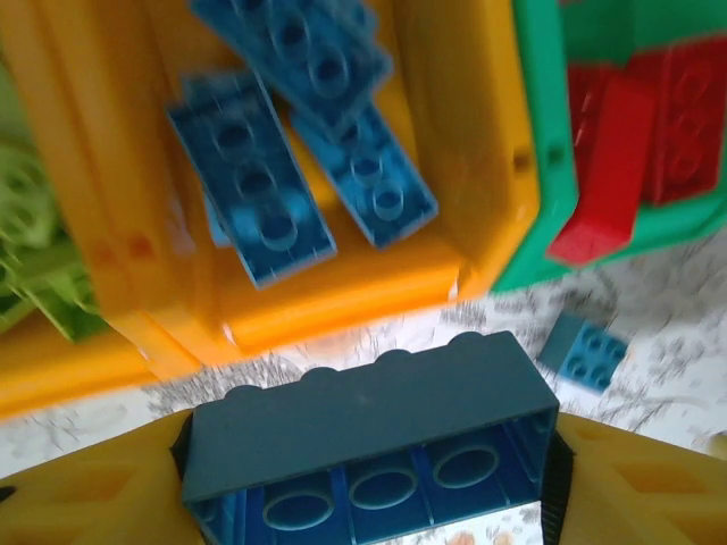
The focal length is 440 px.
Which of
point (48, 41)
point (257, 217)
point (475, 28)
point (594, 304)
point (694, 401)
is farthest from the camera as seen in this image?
point (694, 401)

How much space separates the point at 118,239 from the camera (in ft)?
0.380

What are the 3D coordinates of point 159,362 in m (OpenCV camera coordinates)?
(-0.072, 0.031, 0.152)

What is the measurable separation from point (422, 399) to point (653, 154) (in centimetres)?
16.6

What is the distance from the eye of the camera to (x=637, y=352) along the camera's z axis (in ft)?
0.833

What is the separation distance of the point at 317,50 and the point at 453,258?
90 millimetres

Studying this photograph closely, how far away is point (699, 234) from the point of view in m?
0.202

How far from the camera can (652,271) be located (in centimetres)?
24.6

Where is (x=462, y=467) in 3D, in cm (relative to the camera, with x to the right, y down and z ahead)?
(1.9, 3.8, 8.6)

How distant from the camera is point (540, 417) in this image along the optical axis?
79 mm

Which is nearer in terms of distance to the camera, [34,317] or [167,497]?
[167,497]

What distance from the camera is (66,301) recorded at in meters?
0.154

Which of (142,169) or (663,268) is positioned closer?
(142,169)

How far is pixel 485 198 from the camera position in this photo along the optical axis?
0.494 feet

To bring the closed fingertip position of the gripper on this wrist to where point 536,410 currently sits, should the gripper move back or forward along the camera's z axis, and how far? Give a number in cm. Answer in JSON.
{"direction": "back", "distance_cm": 1.9}

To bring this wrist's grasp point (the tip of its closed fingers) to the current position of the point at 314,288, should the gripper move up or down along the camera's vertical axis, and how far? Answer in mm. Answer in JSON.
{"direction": "up", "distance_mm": 28}

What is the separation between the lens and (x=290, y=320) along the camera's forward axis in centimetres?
16.6

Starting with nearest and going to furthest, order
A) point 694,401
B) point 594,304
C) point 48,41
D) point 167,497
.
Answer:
point 167,497 → point 48,41 → point 594,304 → point 694,401

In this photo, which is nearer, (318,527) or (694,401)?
(318,527)

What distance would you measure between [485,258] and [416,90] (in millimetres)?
76

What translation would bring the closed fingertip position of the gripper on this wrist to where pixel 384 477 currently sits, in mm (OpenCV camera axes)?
(1, 4, -11)

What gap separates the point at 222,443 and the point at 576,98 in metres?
0.169

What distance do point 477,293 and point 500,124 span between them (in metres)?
0.074

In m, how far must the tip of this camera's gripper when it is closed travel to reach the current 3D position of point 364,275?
0.085

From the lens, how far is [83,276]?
5.99 inches

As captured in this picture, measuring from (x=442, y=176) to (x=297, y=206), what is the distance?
0.064 m

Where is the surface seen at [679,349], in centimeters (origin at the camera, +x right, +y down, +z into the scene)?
(18.5, 4.5, 26.0)
